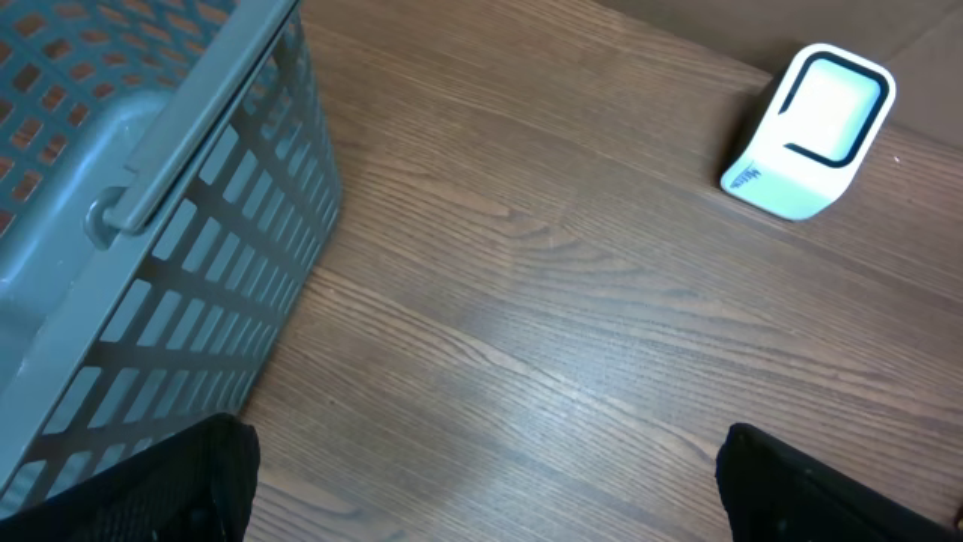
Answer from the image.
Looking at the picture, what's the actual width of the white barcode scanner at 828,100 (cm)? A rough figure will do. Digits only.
9
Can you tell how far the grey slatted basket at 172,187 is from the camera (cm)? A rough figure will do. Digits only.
16
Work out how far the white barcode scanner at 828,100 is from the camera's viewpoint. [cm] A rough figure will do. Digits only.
41
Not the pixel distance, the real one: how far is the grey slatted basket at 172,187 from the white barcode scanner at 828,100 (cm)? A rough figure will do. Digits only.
48
